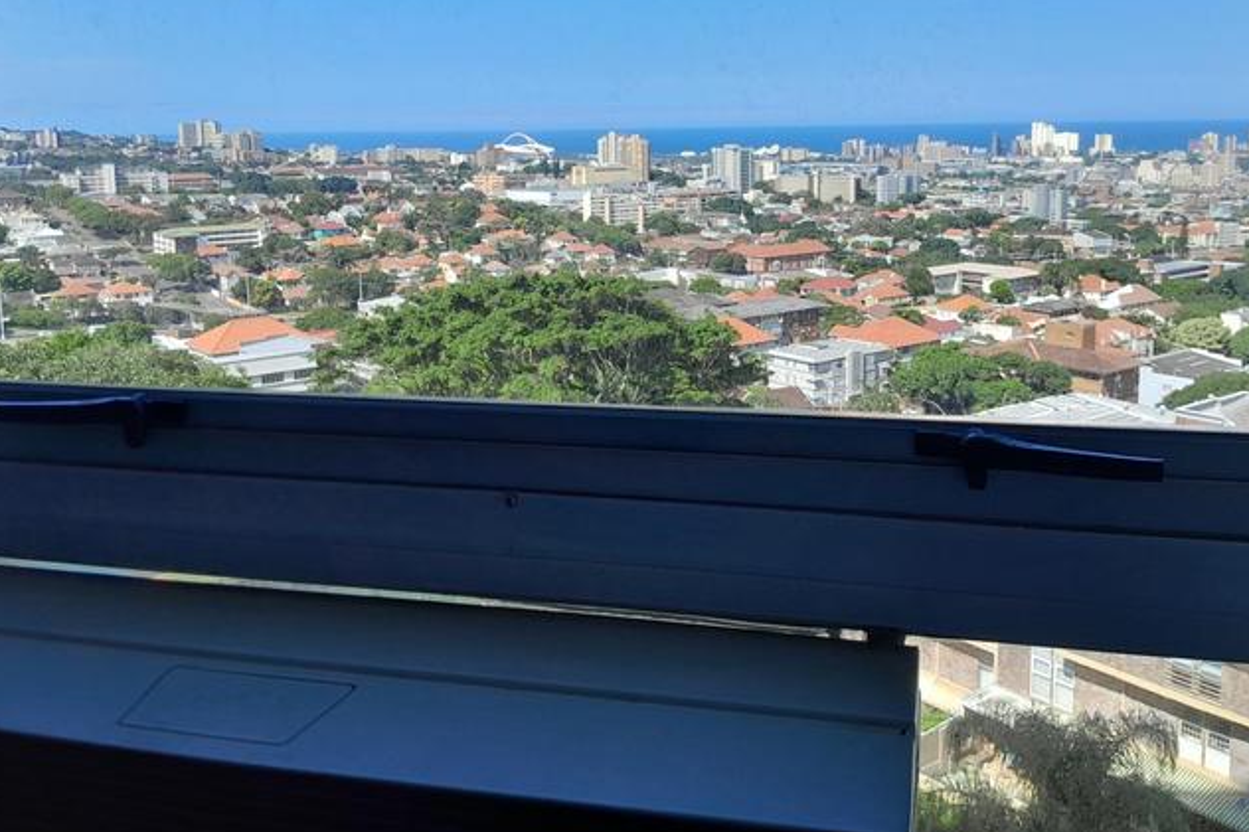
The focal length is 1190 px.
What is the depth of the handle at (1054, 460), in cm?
62.0
